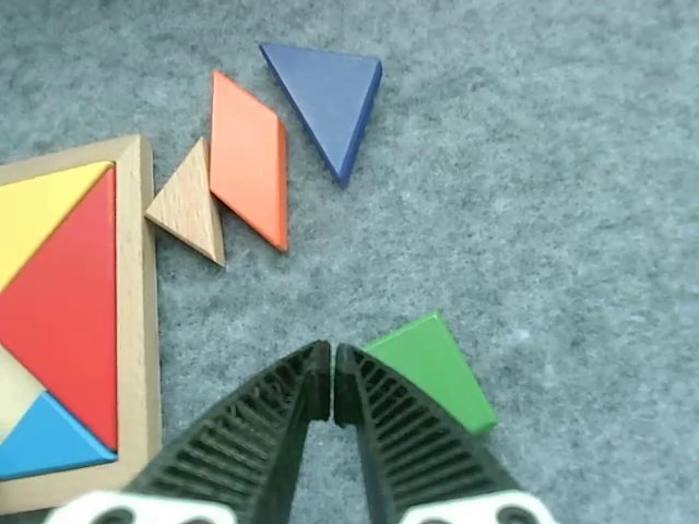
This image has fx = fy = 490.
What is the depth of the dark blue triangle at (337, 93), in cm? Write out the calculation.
Real span ≈ 3.3 cm
Edges: (299, 116), (382, 68)
Span in pixels = √((382 − 299)² + (116 − 68)²) = 96 px
Distance from the camera = focal length × real span ÷ span in pixels = 490 × 3.3 ÷ 96 = 16.8 cm
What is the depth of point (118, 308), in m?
0.16
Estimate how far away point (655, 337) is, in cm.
14.0
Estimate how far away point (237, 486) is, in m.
0.08
